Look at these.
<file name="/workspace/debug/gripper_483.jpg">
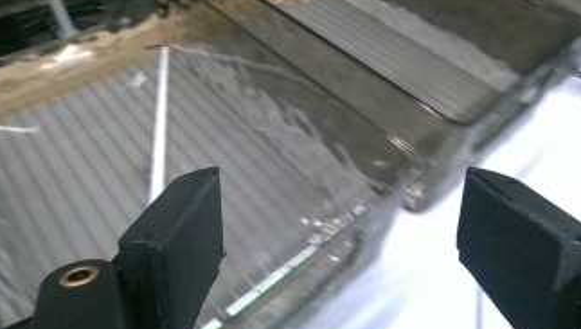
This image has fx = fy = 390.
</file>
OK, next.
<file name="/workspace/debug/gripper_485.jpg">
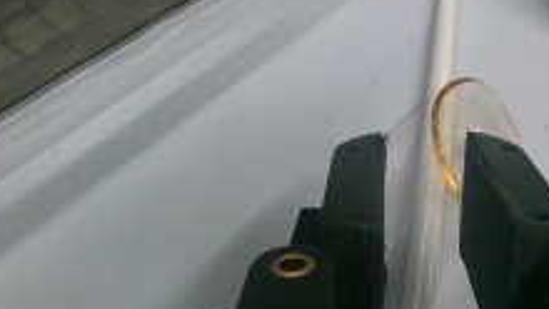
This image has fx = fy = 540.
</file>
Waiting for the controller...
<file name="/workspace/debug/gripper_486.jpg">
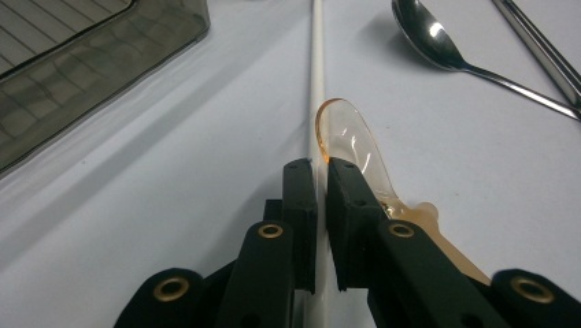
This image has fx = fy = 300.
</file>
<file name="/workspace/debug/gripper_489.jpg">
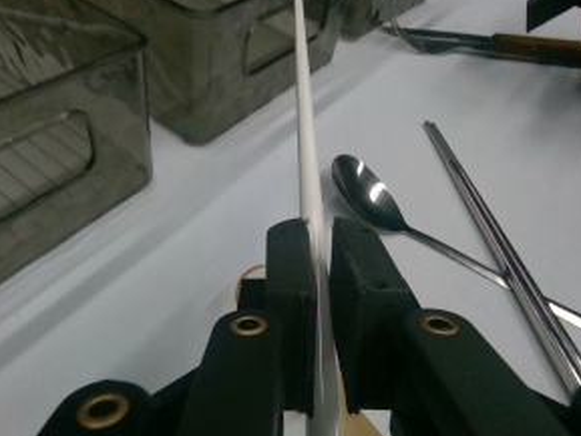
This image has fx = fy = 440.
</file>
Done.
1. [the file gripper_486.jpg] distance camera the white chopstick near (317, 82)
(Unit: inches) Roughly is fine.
6
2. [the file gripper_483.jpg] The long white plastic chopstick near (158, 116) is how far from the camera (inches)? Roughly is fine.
11
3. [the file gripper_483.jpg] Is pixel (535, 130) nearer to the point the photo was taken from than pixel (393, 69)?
yes
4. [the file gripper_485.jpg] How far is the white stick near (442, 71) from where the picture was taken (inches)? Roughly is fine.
6
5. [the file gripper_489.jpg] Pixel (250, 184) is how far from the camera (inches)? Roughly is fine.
9
